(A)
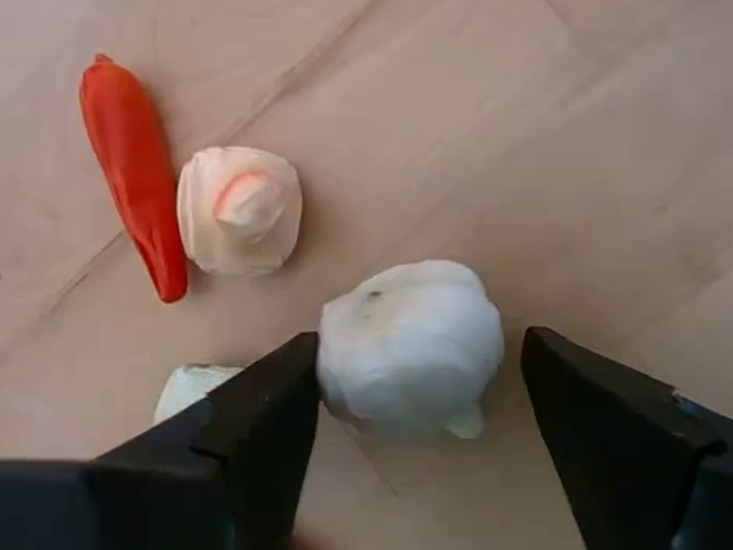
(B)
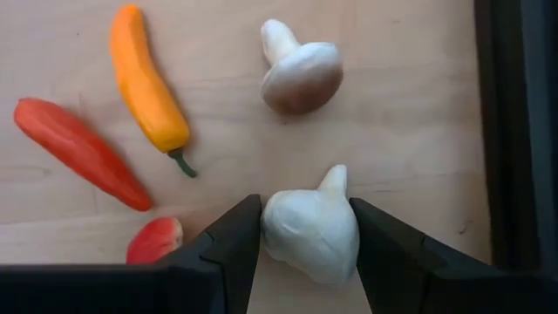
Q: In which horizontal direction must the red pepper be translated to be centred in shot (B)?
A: right
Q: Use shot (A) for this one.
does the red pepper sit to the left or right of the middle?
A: left
